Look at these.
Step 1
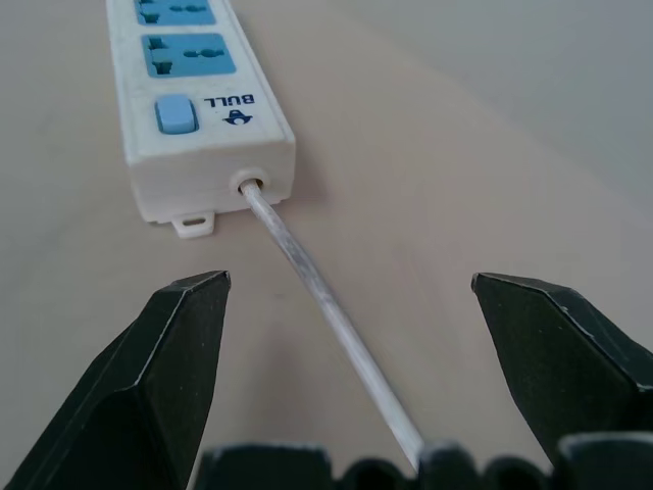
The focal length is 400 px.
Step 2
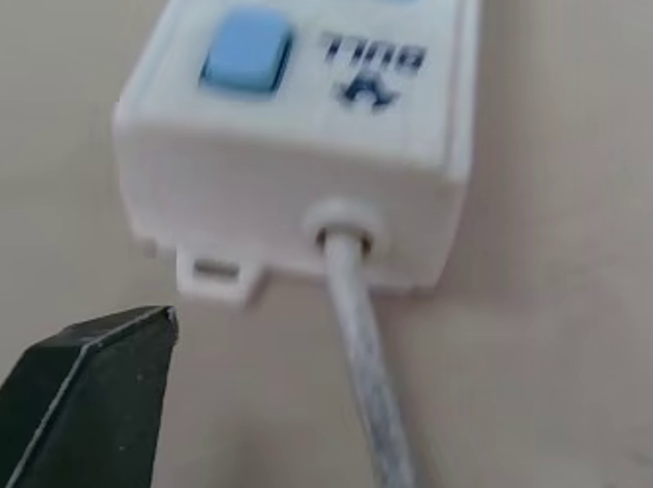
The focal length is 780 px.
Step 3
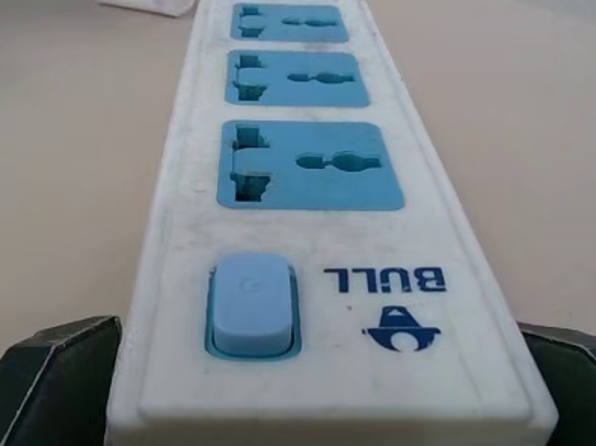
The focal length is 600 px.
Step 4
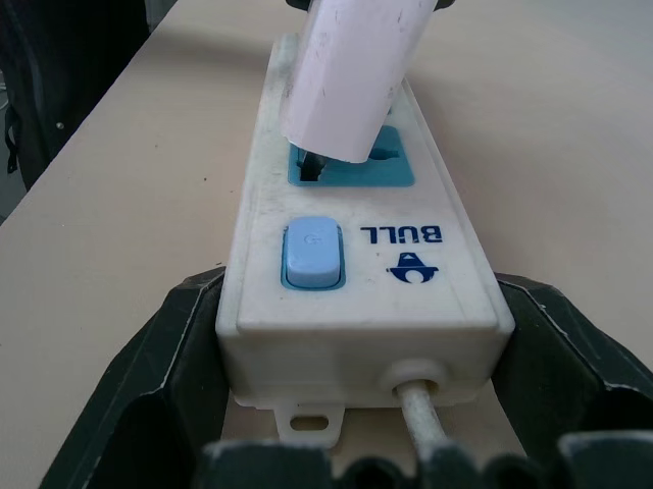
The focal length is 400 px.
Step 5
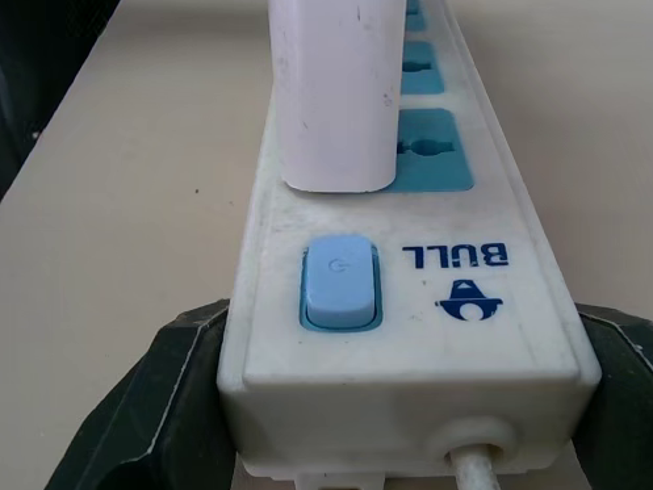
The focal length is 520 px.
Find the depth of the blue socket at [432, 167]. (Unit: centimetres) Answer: About 10.5 cm
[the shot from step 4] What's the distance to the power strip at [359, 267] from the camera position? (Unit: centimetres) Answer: About 8.2 cm
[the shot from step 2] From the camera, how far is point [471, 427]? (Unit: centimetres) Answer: About 13.8 cm
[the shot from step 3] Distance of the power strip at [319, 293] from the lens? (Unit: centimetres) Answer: About 8.3 cm
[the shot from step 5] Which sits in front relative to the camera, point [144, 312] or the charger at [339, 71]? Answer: The charger at [339, 71]
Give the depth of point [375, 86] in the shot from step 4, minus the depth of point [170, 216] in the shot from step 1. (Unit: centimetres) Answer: -7.1 cm
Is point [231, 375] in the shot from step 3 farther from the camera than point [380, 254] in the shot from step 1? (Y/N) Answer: N
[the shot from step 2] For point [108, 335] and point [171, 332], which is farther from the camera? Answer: Point [171, 332]
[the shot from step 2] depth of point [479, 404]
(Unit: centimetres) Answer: About 14.1 cm
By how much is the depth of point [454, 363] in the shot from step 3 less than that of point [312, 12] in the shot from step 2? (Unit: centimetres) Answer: 7.1 cm
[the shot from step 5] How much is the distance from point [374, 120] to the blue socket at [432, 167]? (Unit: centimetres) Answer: About 1.9 cm
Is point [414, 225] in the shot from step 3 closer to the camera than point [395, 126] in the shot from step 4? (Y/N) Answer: Y
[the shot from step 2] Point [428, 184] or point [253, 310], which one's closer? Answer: Point [428, 184]
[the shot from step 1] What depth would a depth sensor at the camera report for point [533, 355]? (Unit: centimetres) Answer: About 7.8 cm
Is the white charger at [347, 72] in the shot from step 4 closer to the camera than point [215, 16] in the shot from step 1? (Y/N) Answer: Y
